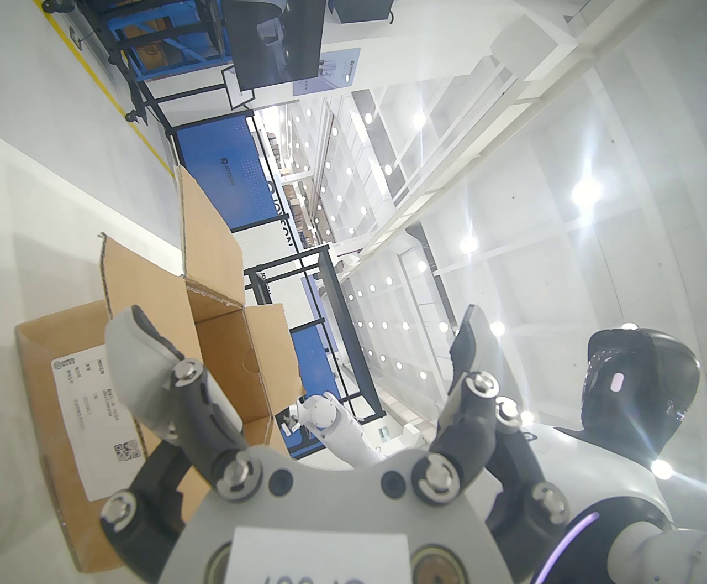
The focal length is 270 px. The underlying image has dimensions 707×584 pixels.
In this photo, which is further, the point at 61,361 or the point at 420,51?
the point at 420,51

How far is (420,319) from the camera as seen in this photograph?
6635mm

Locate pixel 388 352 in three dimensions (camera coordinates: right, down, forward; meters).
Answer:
(1.406, 1.528, 7.338)

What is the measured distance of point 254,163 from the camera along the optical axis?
3.248 metres

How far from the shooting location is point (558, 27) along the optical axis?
2609mm

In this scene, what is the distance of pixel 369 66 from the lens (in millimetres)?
3179

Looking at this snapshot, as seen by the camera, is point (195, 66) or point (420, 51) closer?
point (195, 66)

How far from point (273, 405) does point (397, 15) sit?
4.154 m

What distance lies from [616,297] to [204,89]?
640.3cm

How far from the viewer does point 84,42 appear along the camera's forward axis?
1.637 meters

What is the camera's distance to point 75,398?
7.96 inches

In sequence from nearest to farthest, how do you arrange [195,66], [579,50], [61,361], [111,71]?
[61,361]
[111,71]
[195,66]
[579,50]

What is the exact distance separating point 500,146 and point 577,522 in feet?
18.258

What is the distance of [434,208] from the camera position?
5.907m

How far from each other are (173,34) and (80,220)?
2883 mm

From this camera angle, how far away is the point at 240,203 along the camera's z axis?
3.204 meters

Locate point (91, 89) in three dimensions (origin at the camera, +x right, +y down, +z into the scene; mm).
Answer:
(-1695, -1425, 1628)

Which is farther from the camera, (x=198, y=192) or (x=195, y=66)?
(x=195, y=66)

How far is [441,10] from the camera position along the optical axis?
9.027ft

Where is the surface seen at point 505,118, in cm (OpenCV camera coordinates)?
(264.5, -281.1, 397.6)

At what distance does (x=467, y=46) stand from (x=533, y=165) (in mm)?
2041

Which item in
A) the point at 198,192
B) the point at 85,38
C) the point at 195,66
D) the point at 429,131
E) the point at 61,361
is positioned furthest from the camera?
the point at 429,131

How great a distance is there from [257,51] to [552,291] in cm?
519.3
